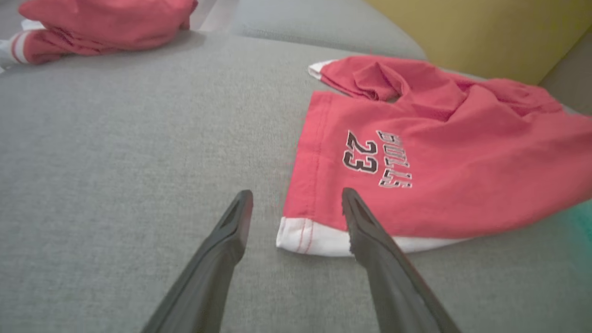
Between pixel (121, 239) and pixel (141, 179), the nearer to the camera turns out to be pixel (121, 239).
